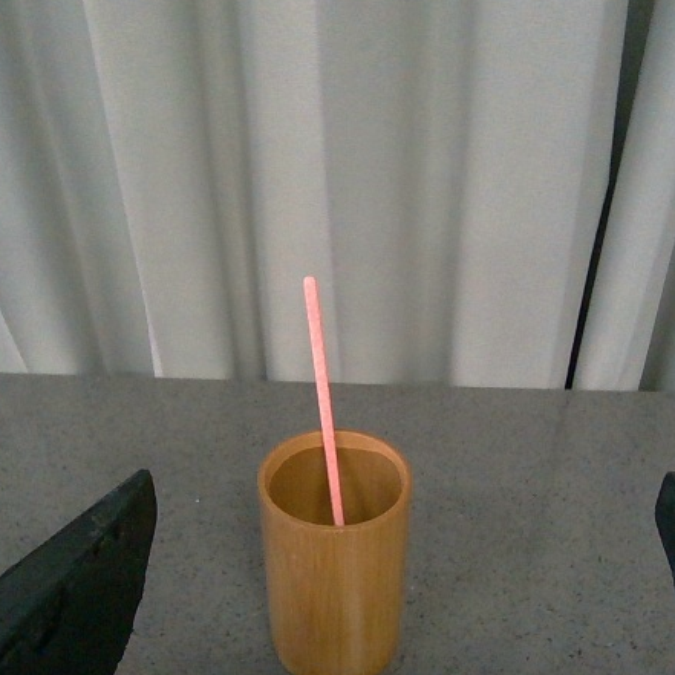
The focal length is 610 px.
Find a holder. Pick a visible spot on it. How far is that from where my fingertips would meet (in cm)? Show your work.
Where the fingertips would meet: at (393, 488), depth: about 10.0 cm
Holder: at (332, 576), depth: about 30.4 cm
Ahead = object depth - fingertip depth = 30.4 - 10.0 = 20.4 cm
Right of the fingertips: about -1.4 cm
Down from the fingertips: about 9.0 cm
Total distance = sqrt(ahead^2 + right^2 + down^2) = sqrt(20.4^2 + (-1.4)^2 + 9.0^2) = 22.3 cm
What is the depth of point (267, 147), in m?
0.54
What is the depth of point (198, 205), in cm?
57.2
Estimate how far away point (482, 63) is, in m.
0.49
